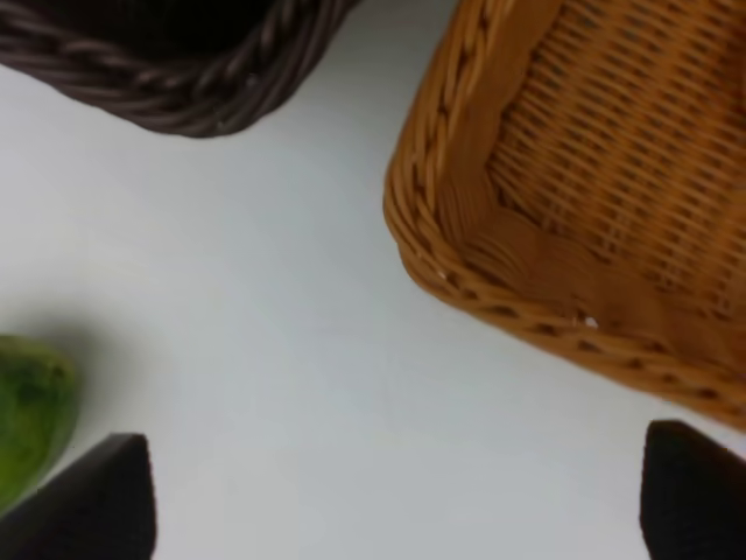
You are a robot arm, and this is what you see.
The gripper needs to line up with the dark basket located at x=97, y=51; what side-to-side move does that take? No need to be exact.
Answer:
Roughly 7 centimetres left for the dark basket located at x=97, y=51.
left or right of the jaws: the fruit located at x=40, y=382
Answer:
Confirmed: left.
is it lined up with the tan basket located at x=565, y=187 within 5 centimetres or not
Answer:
No
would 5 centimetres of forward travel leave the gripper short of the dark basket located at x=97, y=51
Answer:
Yes
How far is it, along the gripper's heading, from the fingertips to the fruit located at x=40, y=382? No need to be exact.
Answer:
12 centimetres from the fingertips.
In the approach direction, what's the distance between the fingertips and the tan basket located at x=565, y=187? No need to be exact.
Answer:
About 16 centimetres.
